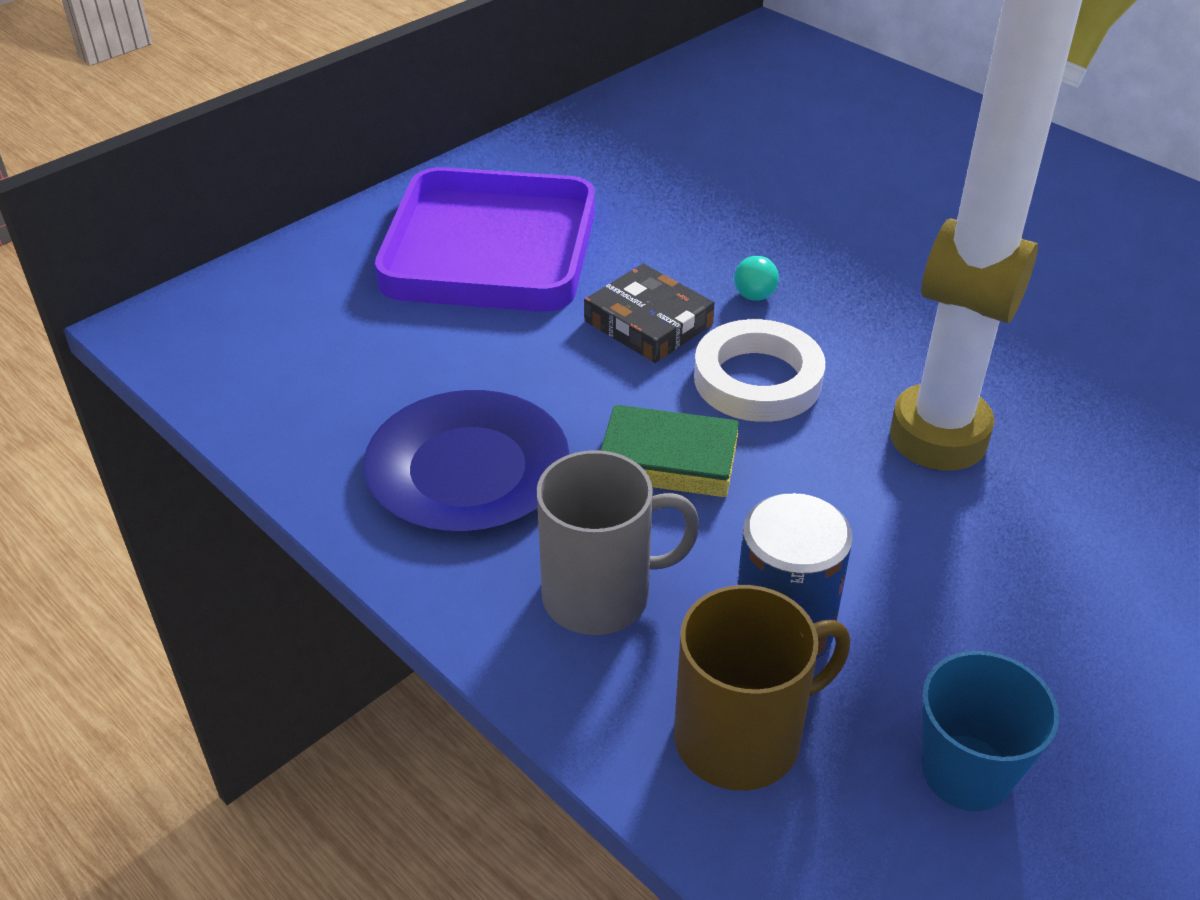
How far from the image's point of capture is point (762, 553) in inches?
33.65

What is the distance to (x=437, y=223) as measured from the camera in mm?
1337

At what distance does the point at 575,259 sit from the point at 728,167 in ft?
0.91

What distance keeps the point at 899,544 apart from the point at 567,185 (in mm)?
569

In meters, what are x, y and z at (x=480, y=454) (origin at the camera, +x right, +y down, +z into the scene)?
(-0.101, 0.004, 1.078)

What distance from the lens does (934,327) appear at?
101.7 centimetres

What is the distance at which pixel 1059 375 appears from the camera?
1.16 m

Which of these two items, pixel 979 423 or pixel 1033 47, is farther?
pixel 979 423

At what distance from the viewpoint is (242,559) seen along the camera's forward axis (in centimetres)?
154.4

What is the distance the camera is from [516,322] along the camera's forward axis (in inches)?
47.95

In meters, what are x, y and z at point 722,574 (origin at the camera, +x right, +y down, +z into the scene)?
(0.094, 0.096, 0.985)

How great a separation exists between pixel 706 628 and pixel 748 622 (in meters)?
0.03

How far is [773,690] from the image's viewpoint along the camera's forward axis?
77.5 centimetres

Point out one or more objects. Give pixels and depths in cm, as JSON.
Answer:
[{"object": "mug", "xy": [748, 657], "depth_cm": 88.2}, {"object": "box", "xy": [649, 312], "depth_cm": 118.4}]

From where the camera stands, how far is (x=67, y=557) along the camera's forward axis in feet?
6.90

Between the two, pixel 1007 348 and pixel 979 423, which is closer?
pixel 979 423

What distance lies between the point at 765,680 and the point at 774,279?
0.46m

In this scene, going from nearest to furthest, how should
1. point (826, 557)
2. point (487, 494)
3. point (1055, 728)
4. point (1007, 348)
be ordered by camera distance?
point (1055, 728), point (826, 557), point (487, 494), point (1007, 348)
